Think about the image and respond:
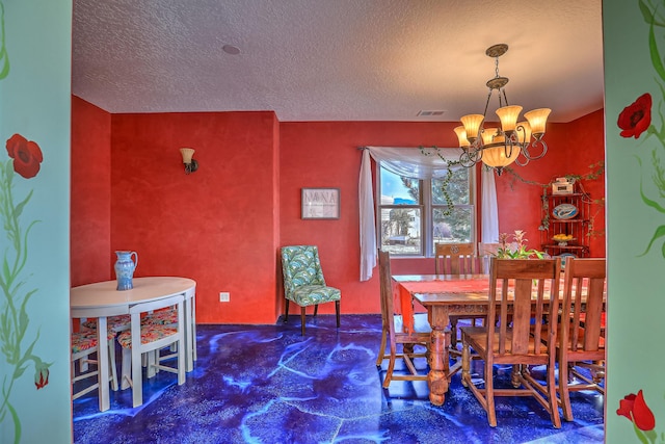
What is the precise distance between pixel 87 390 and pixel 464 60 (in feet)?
12.2

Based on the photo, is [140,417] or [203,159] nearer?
[140,417]

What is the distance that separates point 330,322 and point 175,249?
2.09 m

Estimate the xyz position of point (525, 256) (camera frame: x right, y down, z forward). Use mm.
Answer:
(1553, 276, 2393)

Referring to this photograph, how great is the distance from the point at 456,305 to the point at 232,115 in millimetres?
3155

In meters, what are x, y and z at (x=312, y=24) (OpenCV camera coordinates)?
(-0.14, -1.35, 2.03)

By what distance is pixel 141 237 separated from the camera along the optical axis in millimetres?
3584

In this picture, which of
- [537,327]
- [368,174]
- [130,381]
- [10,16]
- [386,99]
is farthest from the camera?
[368,174]

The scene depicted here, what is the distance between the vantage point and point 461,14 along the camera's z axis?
1.91 metres

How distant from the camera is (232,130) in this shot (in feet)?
11.7

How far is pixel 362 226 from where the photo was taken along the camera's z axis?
389 centimetres

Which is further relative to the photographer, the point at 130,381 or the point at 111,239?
the point at 111,239

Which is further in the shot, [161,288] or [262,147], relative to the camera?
[262,147]

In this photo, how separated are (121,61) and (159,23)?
73 centimetres

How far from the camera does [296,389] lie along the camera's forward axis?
2.19 meters

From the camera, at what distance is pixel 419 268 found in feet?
13.1

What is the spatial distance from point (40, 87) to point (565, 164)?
201 inches

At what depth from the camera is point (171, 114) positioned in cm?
357

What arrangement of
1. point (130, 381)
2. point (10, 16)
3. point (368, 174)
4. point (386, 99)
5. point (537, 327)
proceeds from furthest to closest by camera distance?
point (368, 174)
point (386, 99)
point (130, 381)
point (537, 327)
point (10, 16)

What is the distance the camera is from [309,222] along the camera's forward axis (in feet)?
13.0

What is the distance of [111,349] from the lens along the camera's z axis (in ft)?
7.01

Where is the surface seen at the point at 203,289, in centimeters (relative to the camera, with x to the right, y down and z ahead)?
(-155, 81, 357)

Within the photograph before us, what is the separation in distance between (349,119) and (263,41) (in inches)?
71.8
